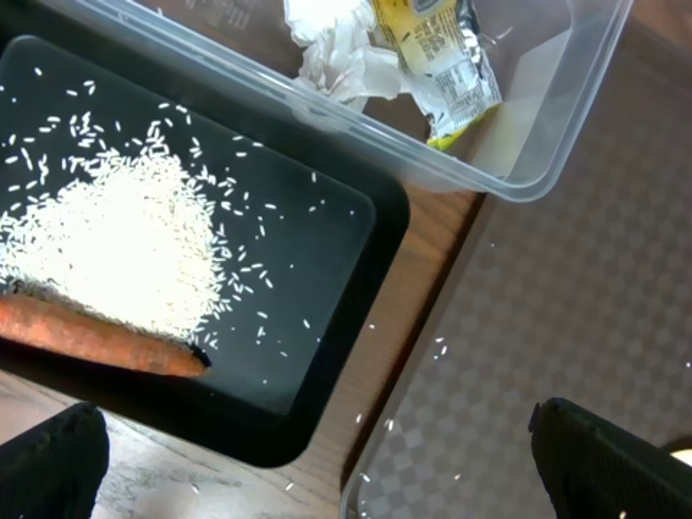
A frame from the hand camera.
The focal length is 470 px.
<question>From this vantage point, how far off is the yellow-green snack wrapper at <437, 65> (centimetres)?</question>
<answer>28.6cm.</answer>
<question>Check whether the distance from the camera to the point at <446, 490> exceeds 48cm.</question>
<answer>No.</answer>
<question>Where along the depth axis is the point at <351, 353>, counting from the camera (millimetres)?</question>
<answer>293mm.</answer>
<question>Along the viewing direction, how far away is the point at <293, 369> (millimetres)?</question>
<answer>306mm.</answer>
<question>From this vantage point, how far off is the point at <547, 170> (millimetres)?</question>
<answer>228mm.</answer>
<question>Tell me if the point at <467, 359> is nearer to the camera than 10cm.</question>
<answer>No.</answer>
